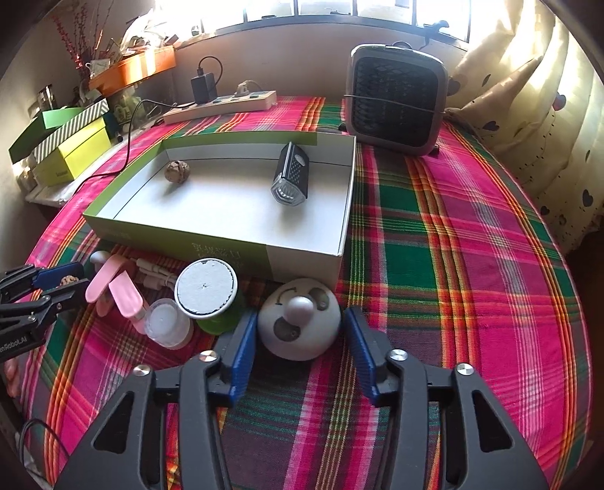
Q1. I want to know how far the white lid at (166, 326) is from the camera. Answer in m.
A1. 0.107

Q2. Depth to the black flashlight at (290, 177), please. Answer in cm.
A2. 16.7

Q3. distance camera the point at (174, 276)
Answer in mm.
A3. 138

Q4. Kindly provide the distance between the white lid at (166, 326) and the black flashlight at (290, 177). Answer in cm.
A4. 13.1

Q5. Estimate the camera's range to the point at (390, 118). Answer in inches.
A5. 8.4

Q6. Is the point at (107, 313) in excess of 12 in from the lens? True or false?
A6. false

